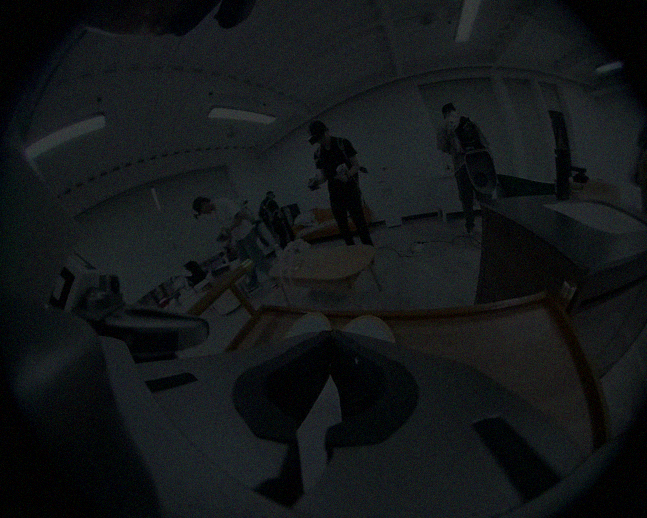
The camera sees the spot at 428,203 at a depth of 2.52 m.
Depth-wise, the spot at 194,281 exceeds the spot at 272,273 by 0.99 m.
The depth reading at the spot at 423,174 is 2.32 m.
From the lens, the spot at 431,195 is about 2.43 m away.
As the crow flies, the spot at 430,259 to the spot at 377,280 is 0.72 m.
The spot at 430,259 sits 1.48 m from the camera.
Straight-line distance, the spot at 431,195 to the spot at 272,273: 2.93 m.
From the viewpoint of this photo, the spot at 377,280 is 1.27 m away.
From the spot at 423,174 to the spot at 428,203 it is 0.55 m.
